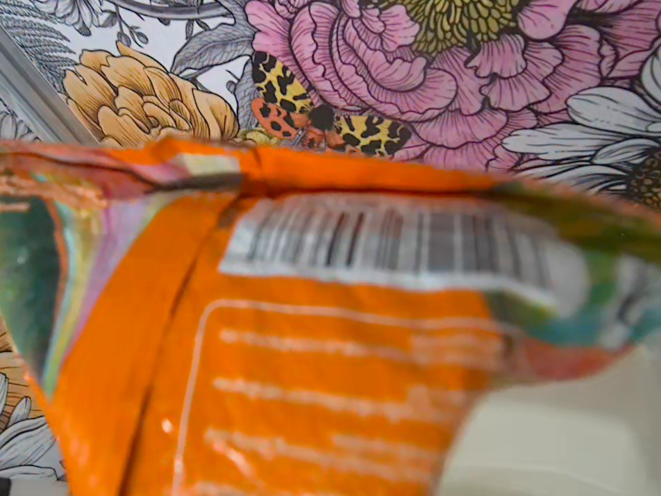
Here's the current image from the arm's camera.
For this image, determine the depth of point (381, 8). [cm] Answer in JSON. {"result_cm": 36.6}
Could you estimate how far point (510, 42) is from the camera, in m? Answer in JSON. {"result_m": 0.359}
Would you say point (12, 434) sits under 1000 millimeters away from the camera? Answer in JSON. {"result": true}
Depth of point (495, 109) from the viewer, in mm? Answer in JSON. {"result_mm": 401}
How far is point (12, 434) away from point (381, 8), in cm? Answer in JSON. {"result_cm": 61.3}
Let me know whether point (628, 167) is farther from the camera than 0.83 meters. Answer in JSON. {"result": false}
